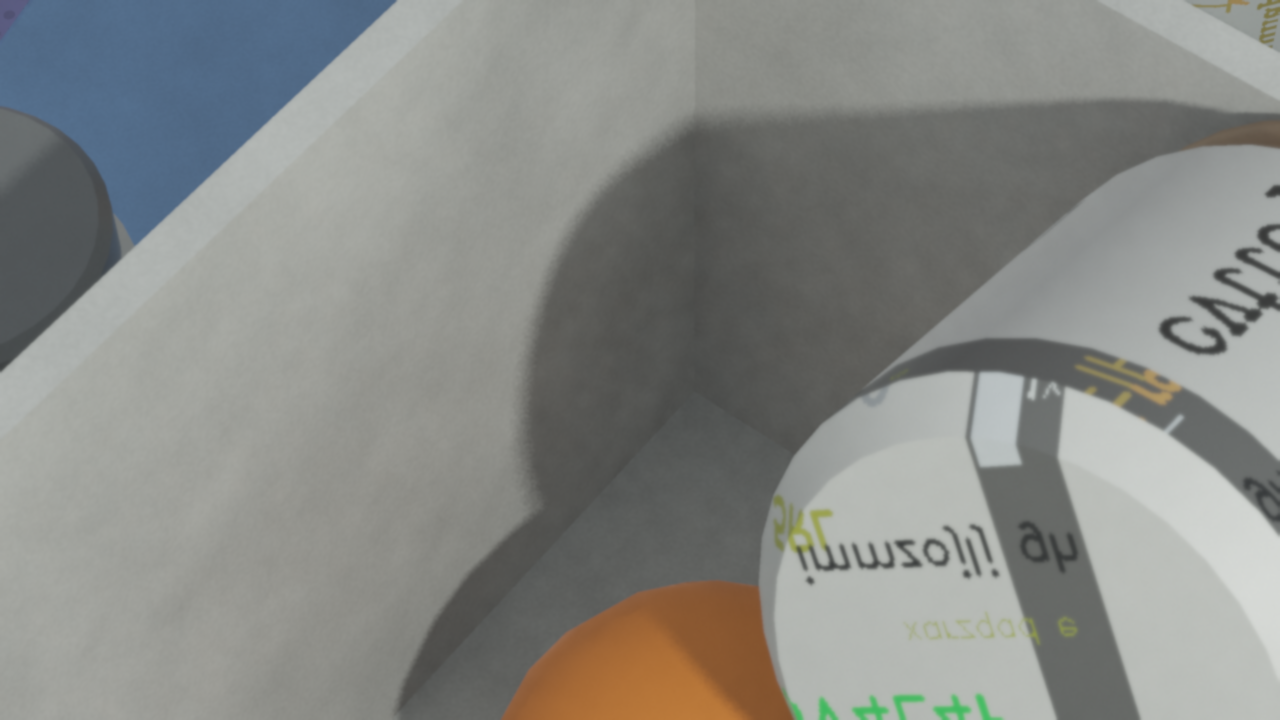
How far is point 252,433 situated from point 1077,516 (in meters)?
0.154

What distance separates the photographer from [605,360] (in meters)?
0.622

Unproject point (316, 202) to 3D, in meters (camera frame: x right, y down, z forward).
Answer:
(-0.047, -0.023, 0.501)

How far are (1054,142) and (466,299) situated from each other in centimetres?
9.9

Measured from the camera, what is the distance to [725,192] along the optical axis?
1.998ft

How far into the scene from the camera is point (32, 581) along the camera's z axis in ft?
1.607

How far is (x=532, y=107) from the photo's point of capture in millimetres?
543

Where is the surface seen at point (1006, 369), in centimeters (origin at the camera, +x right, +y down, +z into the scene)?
(4.5, 0.1, 42.1)

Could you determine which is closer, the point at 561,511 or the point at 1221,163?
the point at 1221,163

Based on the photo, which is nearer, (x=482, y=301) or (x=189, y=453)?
(x=189, y=453)

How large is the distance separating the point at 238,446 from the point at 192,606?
31 mm

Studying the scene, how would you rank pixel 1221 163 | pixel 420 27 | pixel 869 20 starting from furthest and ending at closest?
pixel 869 20 → pixel 420 27 → pixel 1221 163

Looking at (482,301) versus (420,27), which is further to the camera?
(482,301)

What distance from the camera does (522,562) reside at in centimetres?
64.0

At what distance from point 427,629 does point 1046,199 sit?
0.478 ft

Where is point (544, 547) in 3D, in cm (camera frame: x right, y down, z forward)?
(-1.8, 3.5, 64.5)

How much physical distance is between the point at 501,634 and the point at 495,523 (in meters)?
0.028

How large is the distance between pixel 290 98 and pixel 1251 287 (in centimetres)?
31.9

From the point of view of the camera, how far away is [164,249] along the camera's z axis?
0.480 metres

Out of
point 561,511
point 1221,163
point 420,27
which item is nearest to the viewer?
point 1221,163

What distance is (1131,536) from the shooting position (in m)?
0.413

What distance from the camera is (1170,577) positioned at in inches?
16.23

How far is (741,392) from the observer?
2.151 ft
